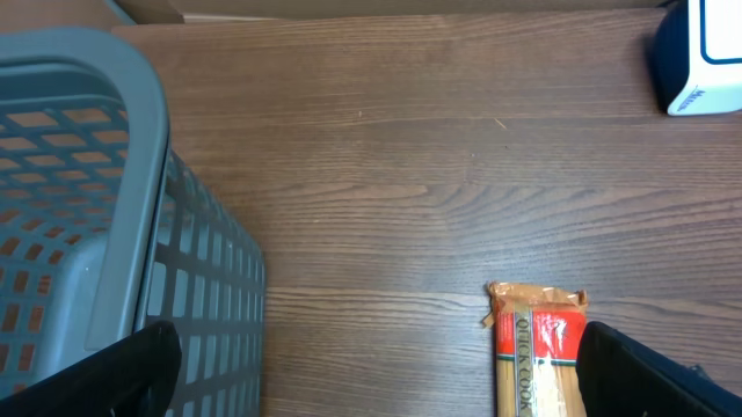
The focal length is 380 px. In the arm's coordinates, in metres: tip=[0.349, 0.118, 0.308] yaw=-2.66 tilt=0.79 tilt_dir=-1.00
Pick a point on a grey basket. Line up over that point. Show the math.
Grey basket: at (130, 254)
Going straight down, the gripper lands at: (396, 341)
Gap right in the picture ~ -0.100 m
Gap up in the picture ~ 0.031 m
Picture right, in the arm's axes = (cos(yaw), sin(yaw)) = (cos(-2.66), sin(-2.66)) = (-0.886, -0.463)
Picture up, in the arm's axes = (-sin(yaw), cos(yaw)) = (0.463, -0.886)
Move = gap right * picture right + gap up * picture up = -0.100 * (-0.886, -0.463) + 0.031 * (0.463, -0.886) = (0.103, 0.019) m
Target = tip + move = (0.349, 0.118) + (0.103, 0.019) = (0.452, 0.137) m
Distance to move = sqrt(0.103**2 + 0.019**2) = 0.105 m
Lined up already (within 0.02 m)? 0.105 >= 0.02, so no
